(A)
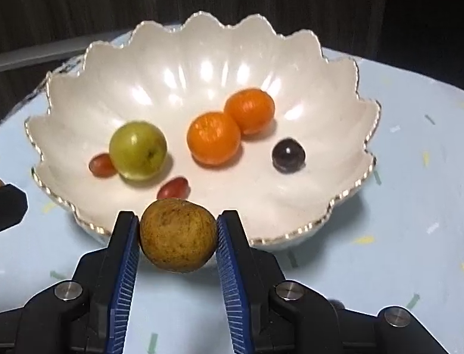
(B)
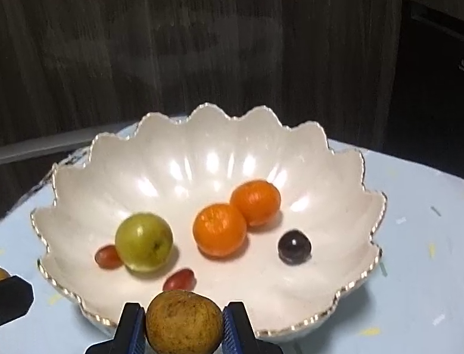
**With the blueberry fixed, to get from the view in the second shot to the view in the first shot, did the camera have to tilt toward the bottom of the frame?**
Yes.

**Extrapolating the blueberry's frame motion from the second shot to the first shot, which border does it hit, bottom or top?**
Top.

